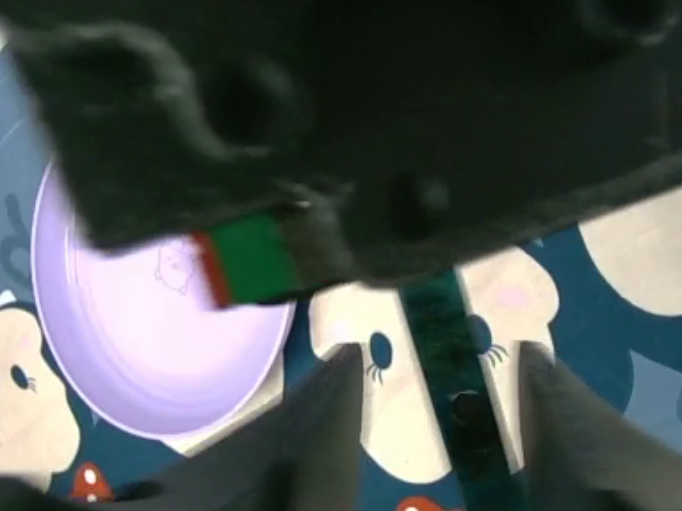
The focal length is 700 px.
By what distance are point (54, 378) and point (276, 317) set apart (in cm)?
19.3

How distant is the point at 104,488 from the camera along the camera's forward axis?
469 millimetres

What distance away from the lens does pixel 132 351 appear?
1.456ft

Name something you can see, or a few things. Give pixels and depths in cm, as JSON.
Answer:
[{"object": "dark green strip", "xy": [454, 429], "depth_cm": 12.5}]

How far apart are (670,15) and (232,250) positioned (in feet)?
0.102

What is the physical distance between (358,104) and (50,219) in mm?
452

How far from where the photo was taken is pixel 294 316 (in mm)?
381

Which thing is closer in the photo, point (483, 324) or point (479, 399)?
point (479, 399)

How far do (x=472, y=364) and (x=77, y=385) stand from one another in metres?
0.365

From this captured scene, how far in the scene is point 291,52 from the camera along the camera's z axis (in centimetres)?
4.0

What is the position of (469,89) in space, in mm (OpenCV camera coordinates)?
(8, -10, 41)

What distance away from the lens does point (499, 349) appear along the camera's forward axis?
0.320m

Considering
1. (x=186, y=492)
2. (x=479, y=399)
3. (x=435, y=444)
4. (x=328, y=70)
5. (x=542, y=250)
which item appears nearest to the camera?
(x=328, y=70)

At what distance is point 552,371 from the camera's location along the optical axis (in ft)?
0.382

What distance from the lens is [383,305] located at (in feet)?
1.159

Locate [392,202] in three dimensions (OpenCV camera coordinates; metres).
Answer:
(0.003, -0.003, 0.042)

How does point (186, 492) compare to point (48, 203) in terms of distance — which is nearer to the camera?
point (186, 492)

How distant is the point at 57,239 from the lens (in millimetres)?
458
